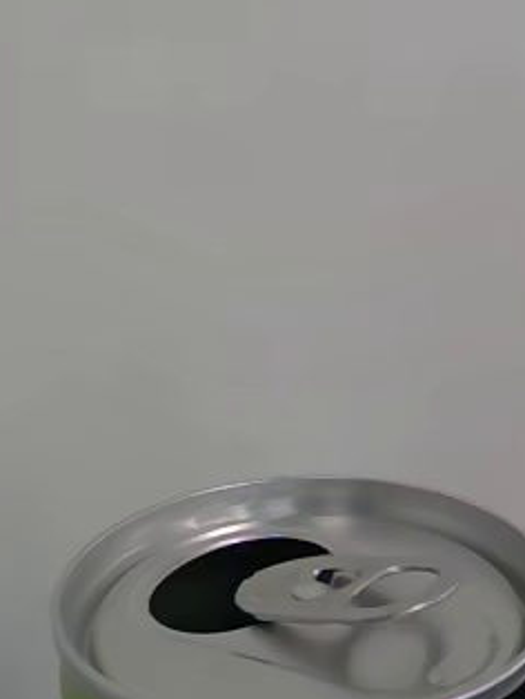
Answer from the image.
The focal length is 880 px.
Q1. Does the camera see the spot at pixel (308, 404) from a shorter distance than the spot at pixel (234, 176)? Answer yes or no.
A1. No.

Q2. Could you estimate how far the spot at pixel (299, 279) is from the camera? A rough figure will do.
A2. 24 cm.

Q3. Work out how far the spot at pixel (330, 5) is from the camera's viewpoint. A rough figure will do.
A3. 22 cm.

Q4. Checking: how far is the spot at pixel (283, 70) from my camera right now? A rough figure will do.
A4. 22 cm.

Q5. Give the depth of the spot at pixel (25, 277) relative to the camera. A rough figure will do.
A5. 20 cm.

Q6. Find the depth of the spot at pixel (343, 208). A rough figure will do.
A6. 24 cm.

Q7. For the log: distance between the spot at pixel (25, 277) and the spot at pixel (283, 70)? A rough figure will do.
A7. 8 cm.

